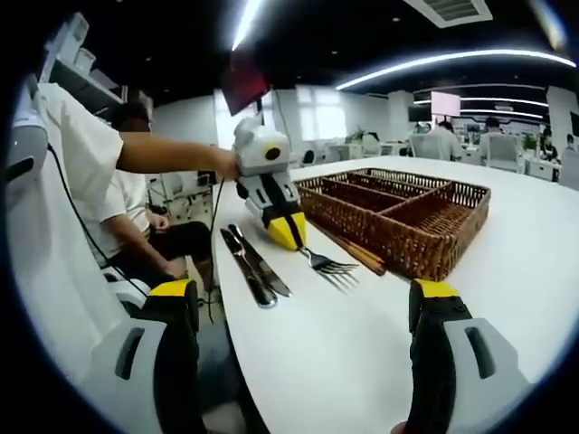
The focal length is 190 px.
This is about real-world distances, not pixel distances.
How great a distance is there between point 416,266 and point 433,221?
0.149 meters

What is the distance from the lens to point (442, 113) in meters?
1.852

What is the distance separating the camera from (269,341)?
0.389 ft

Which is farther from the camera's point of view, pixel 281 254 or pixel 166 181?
pixel 166 181

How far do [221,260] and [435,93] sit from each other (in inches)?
116.82

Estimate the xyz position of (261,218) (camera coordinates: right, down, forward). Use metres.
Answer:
(-0.053, 0.022, 0.265)

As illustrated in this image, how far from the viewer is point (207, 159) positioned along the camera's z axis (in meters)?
0.318

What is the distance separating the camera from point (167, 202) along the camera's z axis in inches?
115.89

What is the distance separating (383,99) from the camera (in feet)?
15.322

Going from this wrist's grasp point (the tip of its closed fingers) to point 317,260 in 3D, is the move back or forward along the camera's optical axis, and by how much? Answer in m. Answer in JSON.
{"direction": "forward", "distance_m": 0.094}

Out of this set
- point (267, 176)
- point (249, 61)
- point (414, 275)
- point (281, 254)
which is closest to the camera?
point (414, 275)

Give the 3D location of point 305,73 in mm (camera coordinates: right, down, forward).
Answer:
(129, -2800, 3467)

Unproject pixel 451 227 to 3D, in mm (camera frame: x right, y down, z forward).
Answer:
(237, 39, 225)

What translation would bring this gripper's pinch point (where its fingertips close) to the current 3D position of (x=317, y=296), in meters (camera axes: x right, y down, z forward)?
(0.006, 0.033, 0.037)

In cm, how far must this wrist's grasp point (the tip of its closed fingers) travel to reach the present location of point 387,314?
7.4

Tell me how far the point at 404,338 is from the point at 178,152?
1.386 ft

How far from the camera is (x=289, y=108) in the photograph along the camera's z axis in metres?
4.015

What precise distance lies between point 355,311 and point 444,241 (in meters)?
0.101

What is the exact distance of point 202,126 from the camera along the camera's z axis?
331.8 centimetres

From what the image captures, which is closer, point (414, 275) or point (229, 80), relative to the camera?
point (414, 275)

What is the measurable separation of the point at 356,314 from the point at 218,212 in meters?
0.404

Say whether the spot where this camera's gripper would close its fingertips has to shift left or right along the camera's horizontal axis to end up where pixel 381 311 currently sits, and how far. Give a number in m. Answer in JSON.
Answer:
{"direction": "right", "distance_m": 0.058}

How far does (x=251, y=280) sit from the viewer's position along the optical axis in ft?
0.631

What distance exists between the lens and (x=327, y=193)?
0.444m

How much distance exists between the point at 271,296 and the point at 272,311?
0.019 m

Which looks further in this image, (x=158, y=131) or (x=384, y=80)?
(x=384, y=80)

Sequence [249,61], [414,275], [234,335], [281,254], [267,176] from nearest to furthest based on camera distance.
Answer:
1. [234,335]
2. [414,275]
3. [281,254]
4. [267,176]
5. [249,61]
